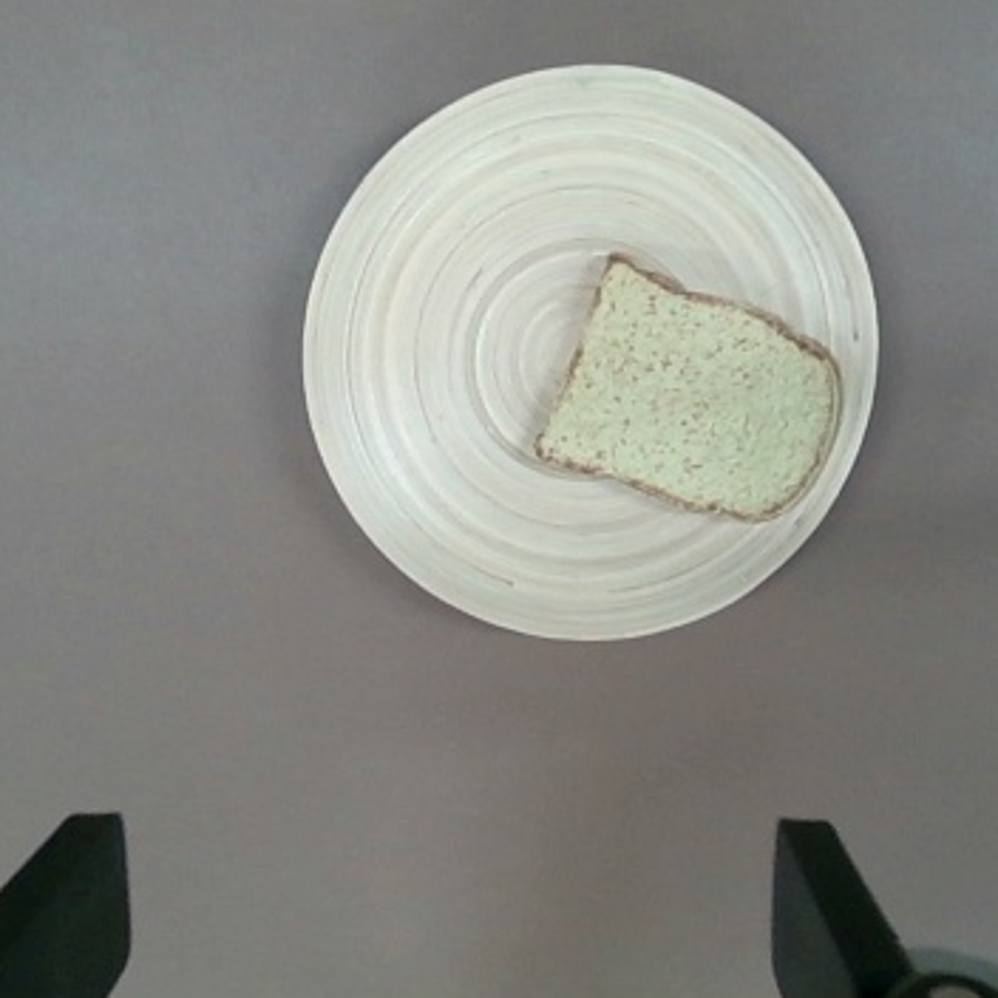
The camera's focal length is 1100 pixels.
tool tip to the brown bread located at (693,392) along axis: 0.43 m
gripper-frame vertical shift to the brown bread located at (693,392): Up by 0.07 m
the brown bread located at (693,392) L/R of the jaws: Right
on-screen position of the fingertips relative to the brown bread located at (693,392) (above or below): Below
